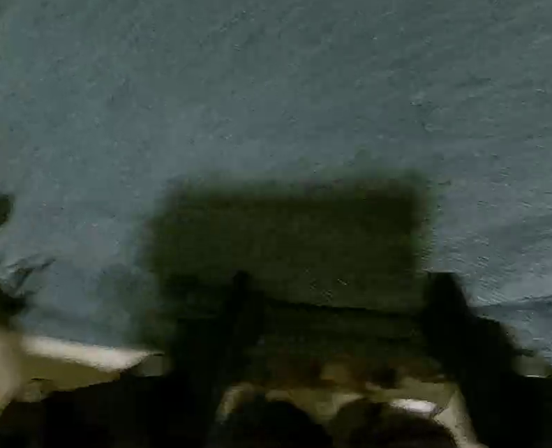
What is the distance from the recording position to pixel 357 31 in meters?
0.120

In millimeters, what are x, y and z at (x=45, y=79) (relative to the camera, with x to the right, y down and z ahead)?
(-99, -57, 155)

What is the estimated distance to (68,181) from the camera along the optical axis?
171 millimetres

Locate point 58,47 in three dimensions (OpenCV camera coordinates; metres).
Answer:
(-0.091, -0.067, 0.148)

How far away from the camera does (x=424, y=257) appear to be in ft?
0.466

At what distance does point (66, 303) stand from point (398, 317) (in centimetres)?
15.9

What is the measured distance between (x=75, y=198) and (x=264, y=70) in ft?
0.333

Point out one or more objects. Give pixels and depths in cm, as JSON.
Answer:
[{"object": "pants", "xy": [315, 13], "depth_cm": 12.1}]

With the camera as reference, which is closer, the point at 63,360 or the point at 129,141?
the point at 129,141

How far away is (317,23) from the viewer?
0.122m

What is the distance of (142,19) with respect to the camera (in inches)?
5.35

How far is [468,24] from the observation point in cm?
10.9

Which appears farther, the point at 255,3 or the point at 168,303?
the point at 168,303

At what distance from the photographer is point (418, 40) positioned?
0.116 meters

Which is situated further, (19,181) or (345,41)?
(19,181)

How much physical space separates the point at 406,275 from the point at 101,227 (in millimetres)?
125

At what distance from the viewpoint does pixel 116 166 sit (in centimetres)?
16.1
